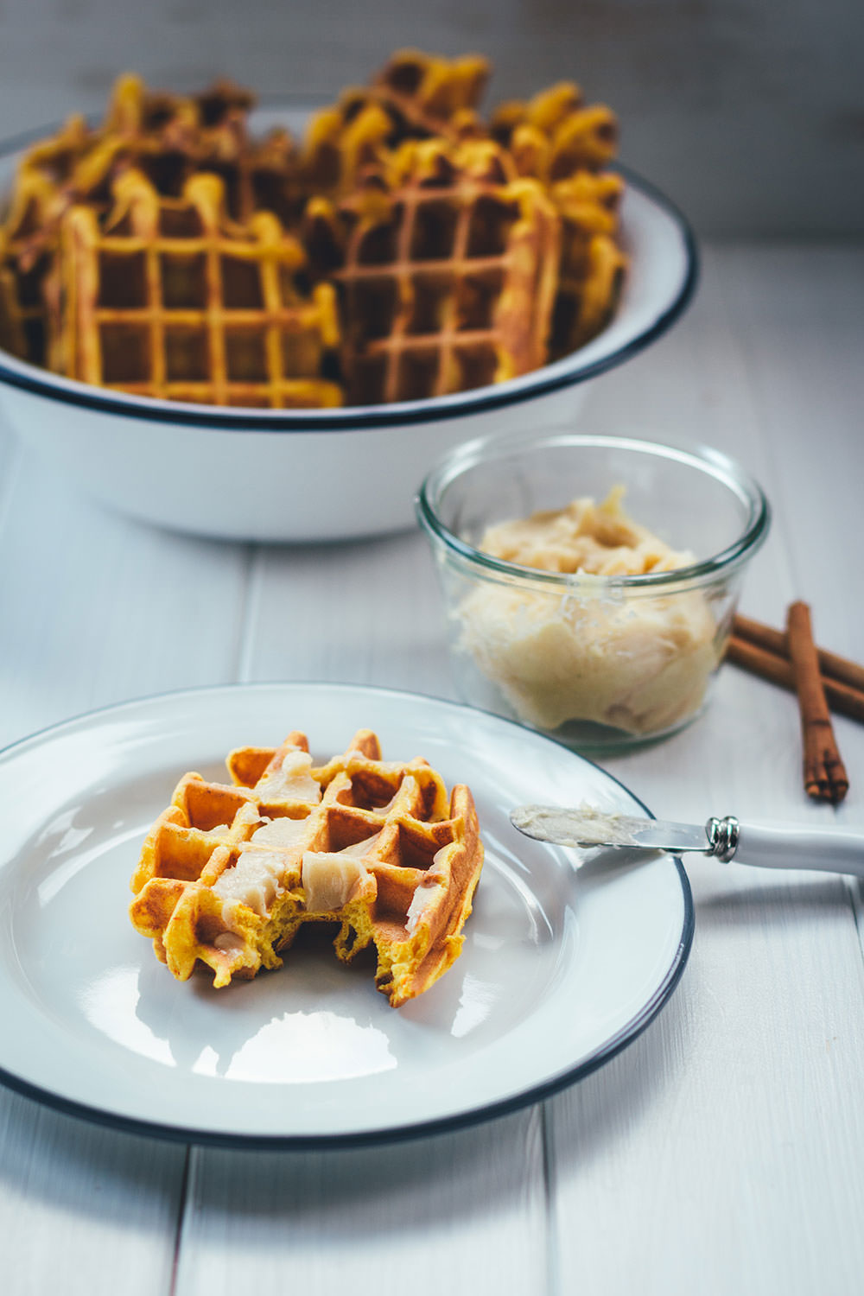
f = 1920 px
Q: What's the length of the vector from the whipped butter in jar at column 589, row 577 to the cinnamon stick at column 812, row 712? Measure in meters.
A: about 0.096 m
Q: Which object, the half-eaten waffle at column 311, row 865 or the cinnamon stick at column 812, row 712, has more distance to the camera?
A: the cinnamon stick
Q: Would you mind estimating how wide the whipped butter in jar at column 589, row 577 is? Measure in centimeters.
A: about 10.2 cm
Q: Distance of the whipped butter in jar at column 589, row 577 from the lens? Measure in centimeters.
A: about 57.5 cm
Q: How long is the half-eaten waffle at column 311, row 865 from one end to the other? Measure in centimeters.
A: about 9.4 cm
